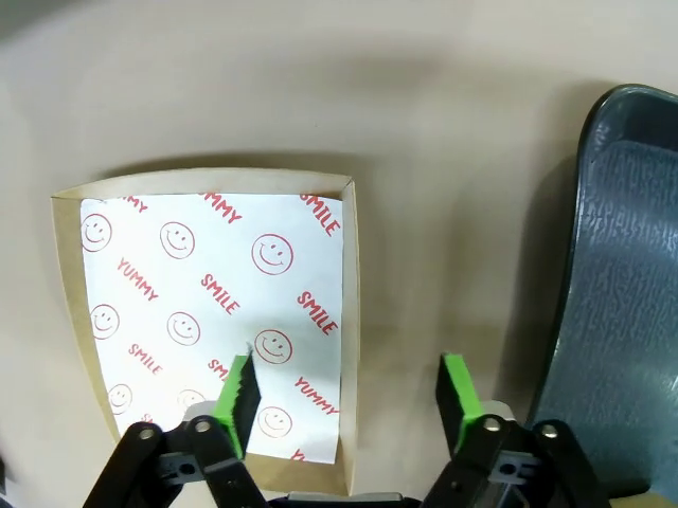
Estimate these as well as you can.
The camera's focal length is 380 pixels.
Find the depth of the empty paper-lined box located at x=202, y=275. 16.0cm
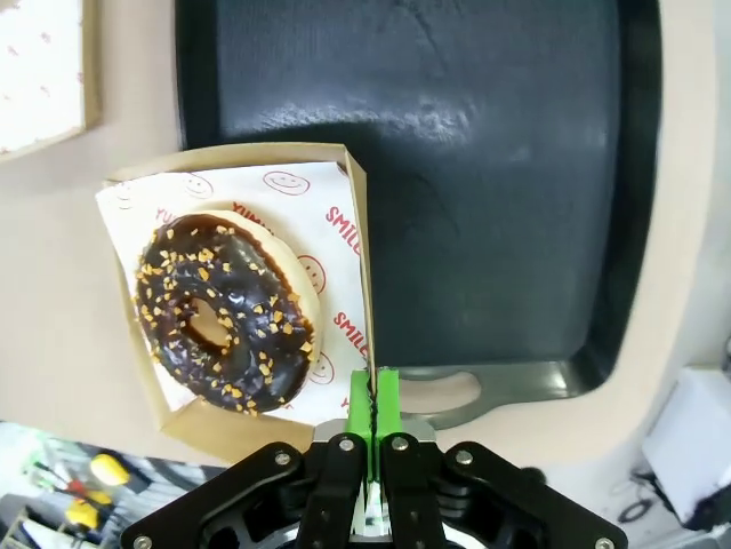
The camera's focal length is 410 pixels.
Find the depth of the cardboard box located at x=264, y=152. 13.8cm
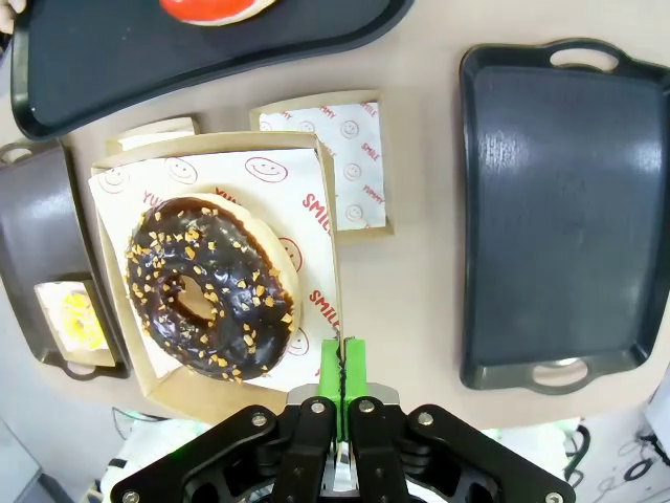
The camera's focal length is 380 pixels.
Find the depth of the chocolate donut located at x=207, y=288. 14.7cm
